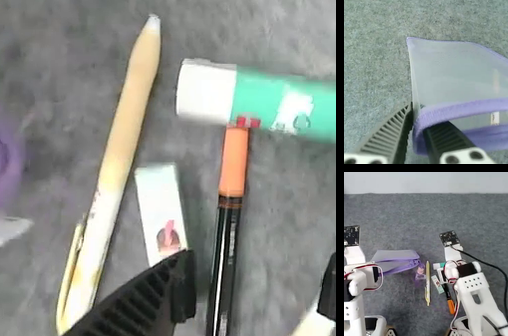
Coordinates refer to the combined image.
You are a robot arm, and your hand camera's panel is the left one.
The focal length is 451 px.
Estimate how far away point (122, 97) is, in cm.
18.2
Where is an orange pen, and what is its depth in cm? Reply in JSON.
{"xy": [224, 252], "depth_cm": 18.6}
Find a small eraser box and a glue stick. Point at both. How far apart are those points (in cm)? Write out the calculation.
Small eraser box: at (161, 222), depth ~ 17.7 cm
Glue stick: at (285, 111), depth ~ 17.2 cm
Gap in the image plane ~ 6.4 cm
Depth gap = 17.7 - 17.2 = 0.5 cm
Total distance = sqrt(gap in the image plane**2 + depth gap**2) = sqrt(6.4**2 + 0.5**2) = 6.4 cm
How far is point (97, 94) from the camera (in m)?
0.190
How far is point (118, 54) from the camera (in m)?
0.189
